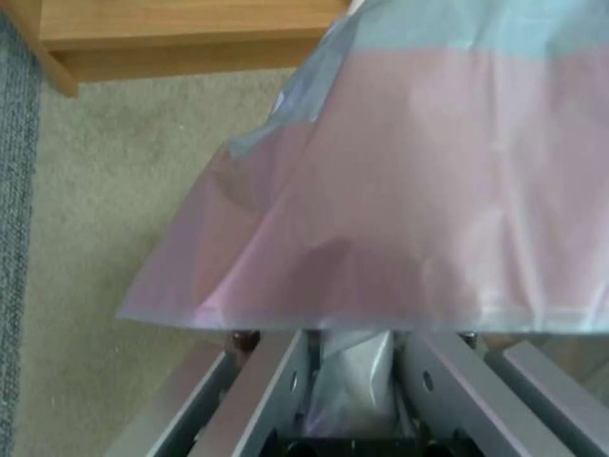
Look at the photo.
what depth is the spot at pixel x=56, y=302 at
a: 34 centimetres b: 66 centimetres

a: 34 centimetres

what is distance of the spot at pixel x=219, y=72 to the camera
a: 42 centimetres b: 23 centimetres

a: 42 centimetres

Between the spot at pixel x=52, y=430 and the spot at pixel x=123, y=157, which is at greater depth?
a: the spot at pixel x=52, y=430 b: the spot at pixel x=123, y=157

b: the spot at pixel x=123, y=157

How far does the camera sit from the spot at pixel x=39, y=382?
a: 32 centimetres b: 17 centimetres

a: 32 centimetres

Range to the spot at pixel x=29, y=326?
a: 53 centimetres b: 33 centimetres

b: 33 centimetres

